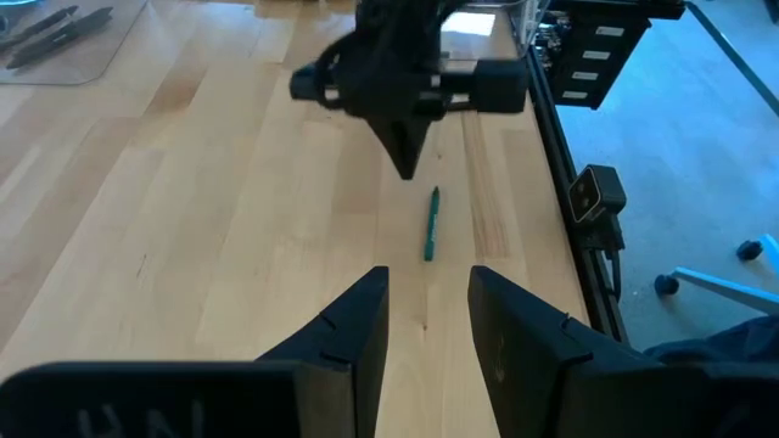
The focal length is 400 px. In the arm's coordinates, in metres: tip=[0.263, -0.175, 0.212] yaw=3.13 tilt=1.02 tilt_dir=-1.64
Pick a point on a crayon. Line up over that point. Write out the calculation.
Crayon: pixel (431, 228)
Where the gripper would land: (377, 437)
Error right in the picture ≈ 0.046 m
Error up in the picture ≈ 0.182 m
Picture right, in the arm's axes = (cos(yaw), sin(yaw)) = (cos(3.13), sin(3.13)) = (-1.000, 0.012)
Picture up, in the arm's axes = (-sin(yaw), cos(yaw)) = (-0.012, -1.000)
Move = error right × picture right + error up × picture up = 0.046 × (-1.000, 0.012) + 0.182 × (-0.012, -1.000) = (-0.048, -0.181) m
Target = tip + move = (0.263, -0.175) + (-0.048, -0.181) = (0.215, -0.356) m
Length of the move = √((-0.048)² + (-0.181)²) = 0.187 m
Lined up before moving (within 0.02 m)? 0.187 ≥ 0.02, so no
